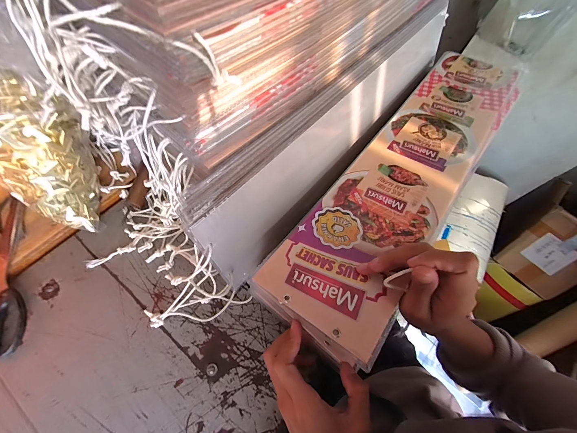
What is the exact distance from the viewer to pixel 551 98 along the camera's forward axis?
718mm

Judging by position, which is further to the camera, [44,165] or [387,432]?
[387,432]

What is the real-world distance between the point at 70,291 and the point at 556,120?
1.129 m

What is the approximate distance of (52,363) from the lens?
0.937 ft

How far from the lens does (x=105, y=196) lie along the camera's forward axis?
368mm

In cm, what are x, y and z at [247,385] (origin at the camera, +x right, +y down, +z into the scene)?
(-4.5, 18.4, 29.1)

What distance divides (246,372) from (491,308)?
108.3 cm

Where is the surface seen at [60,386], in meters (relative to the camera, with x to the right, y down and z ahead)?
(-0.236, 0.175, 0.276)

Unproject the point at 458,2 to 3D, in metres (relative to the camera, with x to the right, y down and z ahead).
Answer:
(0.526, -0.660, 0.823)

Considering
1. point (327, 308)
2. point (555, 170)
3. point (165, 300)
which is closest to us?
point (327, 308)

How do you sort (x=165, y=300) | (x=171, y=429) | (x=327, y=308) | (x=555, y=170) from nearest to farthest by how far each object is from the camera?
(x=327, y=308) < (x=171, y=429) < (x=165, y=300) < (x=555, y=170)

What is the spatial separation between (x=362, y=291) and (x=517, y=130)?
854 mm

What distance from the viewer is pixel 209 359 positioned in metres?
0.298

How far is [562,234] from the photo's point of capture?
77.8 centimetres

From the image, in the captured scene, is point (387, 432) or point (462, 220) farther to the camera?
point (462, 220)

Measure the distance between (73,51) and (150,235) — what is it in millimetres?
213

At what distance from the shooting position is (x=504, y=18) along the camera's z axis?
663mm

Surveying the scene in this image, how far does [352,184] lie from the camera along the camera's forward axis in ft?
1.099

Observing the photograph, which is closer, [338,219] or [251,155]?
[251,155]

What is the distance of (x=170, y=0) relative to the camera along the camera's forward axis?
12.8 cm

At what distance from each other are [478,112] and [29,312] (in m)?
0.652

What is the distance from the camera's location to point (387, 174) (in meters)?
0.344

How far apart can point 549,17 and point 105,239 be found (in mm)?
966
